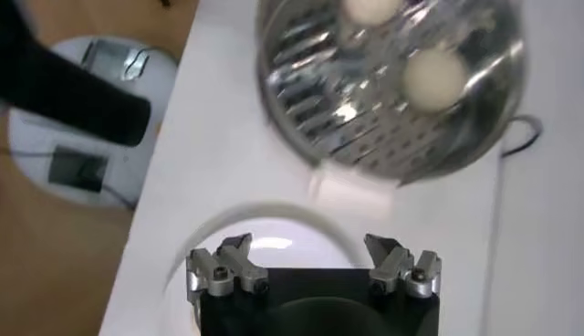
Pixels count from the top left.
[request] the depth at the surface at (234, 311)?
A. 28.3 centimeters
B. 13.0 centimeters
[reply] B
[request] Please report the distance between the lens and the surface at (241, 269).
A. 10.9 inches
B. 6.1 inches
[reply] B
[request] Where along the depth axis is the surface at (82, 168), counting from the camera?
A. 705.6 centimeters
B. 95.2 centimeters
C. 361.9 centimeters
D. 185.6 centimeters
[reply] B
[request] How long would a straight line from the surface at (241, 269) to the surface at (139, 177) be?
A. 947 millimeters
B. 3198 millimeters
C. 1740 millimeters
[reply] A
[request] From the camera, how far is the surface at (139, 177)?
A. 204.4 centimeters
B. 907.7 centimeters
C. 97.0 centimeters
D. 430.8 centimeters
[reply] C
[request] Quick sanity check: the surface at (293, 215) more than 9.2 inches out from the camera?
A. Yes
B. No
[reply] A
